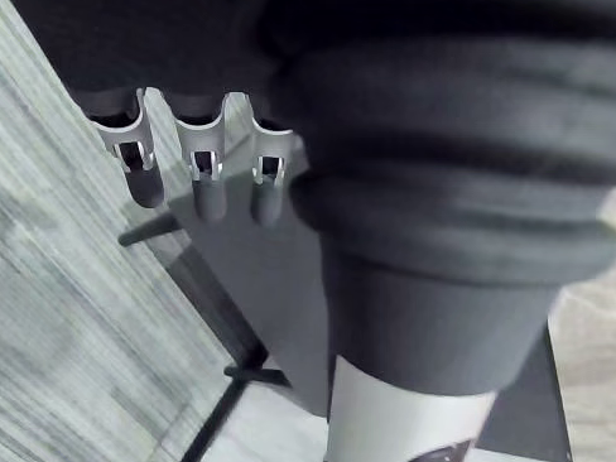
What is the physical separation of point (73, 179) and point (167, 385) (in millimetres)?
432

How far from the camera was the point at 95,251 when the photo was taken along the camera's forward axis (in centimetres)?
66.3

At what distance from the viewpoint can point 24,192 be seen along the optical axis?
58.7 cm

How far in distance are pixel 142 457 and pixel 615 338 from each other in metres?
0.758

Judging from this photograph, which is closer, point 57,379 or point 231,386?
point 57,379

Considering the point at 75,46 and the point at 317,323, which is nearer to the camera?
the point at 75,46

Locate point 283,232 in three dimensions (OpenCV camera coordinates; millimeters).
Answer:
(-30, 3, 449)

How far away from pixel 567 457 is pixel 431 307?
21.87 inches

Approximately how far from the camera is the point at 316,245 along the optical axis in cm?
43.6

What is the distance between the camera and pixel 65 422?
1.911 feet

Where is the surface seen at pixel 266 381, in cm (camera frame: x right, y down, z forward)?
(-9.3, 33.9, 82.1)

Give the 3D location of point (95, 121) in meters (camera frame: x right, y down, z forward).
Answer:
(-0.062, -0.031, 0.110)

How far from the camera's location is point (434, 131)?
53 mm

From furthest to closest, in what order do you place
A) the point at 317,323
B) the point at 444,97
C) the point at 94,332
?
the point at 94,332 → the point at 317,323 → the point at 444,97

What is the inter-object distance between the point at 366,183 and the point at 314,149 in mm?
11

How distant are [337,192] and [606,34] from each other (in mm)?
35

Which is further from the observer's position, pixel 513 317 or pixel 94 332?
pixel 94 332

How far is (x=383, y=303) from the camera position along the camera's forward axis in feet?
0.211

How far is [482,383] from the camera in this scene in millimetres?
68

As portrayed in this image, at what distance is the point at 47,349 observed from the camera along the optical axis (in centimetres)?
57.8

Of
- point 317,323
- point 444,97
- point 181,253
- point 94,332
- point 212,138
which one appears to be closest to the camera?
point 444,97

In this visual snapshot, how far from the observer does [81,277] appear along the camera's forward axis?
0.636 meters

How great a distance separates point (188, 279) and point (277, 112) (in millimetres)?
799
